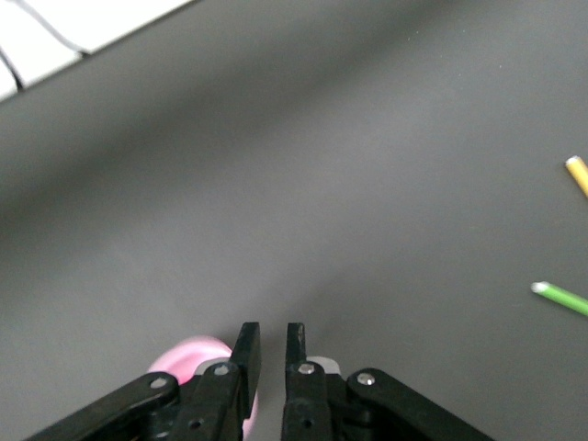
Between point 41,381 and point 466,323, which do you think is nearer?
point 41,381

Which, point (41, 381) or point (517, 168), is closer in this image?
point (41, 381)

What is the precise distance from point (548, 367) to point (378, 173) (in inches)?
13.78

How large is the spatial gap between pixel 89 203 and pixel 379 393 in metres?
0.391

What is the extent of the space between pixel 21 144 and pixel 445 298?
0.537 meters

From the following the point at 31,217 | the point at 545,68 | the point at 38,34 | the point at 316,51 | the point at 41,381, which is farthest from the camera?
the point at 545,68

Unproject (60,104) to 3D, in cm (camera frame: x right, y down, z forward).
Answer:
(-27.3, -13.9, 40.7)

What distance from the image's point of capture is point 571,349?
1.618 feet

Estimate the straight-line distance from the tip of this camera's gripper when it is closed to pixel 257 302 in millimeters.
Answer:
250

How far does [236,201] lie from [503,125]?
1.437 feet

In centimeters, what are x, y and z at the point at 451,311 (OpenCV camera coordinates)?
(20.3, 11.4, 46.4)

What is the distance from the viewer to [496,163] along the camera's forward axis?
53.7 cm

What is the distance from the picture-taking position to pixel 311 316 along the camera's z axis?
0.421 meters

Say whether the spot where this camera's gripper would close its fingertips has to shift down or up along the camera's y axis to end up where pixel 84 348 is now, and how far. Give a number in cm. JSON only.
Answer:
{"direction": "down", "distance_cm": 6.4}

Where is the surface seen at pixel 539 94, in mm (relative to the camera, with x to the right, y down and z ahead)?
(406, -218, 590)

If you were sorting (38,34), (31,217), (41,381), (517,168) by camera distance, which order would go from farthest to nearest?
(517,168)
(38,34)
(31,217)
(41,381)

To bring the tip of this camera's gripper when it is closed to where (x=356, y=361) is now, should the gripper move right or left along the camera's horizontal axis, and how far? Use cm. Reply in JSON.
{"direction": "right", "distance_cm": 8.0}

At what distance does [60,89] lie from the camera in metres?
0.411

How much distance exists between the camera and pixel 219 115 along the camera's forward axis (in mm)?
450

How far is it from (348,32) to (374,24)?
0.162ft

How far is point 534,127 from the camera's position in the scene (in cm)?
57.0

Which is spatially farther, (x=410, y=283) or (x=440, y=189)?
(x=440, y=189)

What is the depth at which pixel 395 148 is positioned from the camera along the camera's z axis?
0.500m

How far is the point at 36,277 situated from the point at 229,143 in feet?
0.835

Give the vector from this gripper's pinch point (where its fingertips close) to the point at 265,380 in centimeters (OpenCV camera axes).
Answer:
(-2.5, 11.1, 22.9)

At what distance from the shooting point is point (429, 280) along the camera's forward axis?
46.7cm

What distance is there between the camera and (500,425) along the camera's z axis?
0.445 meters
